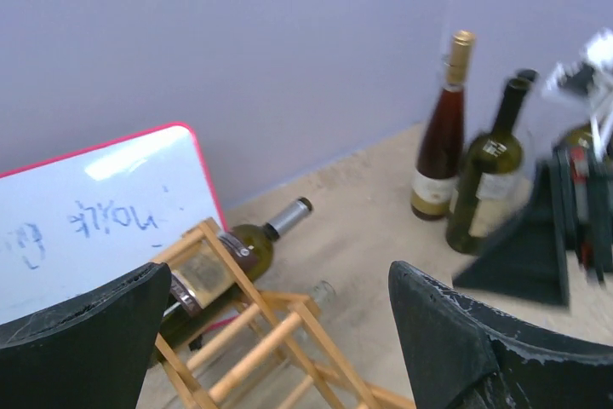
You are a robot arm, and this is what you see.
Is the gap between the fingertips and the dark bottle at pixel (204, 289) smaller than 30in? Yes
